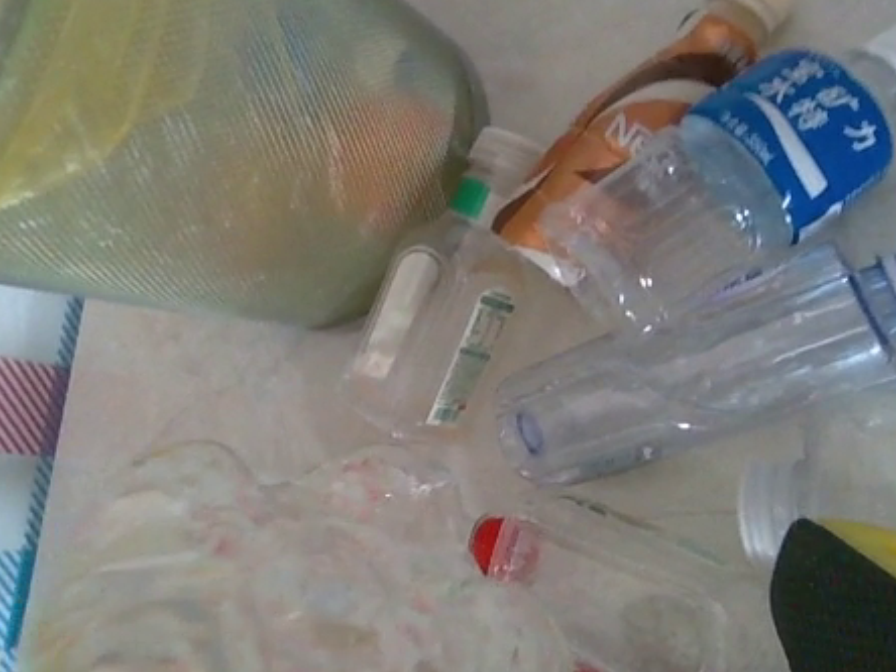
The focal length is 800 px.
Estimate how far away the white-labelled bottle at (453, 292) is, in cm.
42.9
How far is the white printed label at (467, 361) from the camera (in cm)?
40.0
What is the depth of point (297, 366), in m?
0.525
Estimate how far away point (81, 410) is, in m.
0.700
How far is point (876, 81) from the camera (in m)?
0.291
